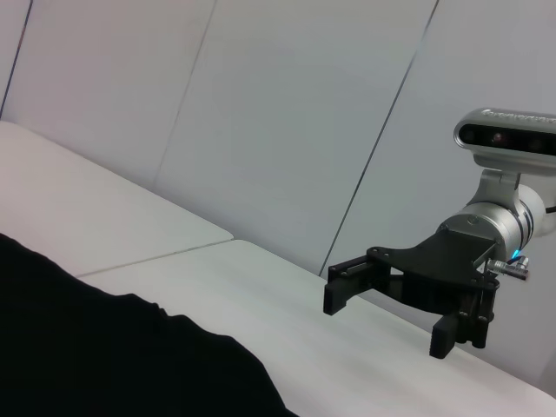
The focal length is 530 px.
Could you estimate how far the tabletop at (156, 253) is from the camera? Give it in cm. Digits only. -> 74.5
From the camera's point of view, is the shirt at (105, 356) or the spot at pixel (28, 397) farther away? -> shirt at (105, 356)
Depth estimate for the spot at pixel (129, 216), please. Give it in cm. Digits only. -> 84.5
Less than 80 centimetres from the camera: is that where the spot at pixel (117, 359) is? (yes/no) -> yes
Please estimate how far the shirt at (105, 356) lies from the tabletop at (156, 253). Give it in cm. Digits only. -> 29.5
Say the depth of the spot at pixel (251, 124). Give it in cm. Digits only. -> 97.0
In this picture, how far from the camera is the spot at pixel (281, 29)? Give it in cm. Digits only. -> 93.6
Please estimate how far the spot at pixel (28, 397) lies from the spot at pixel (281, 29). Give it in cm. Digits only. -> 74.1
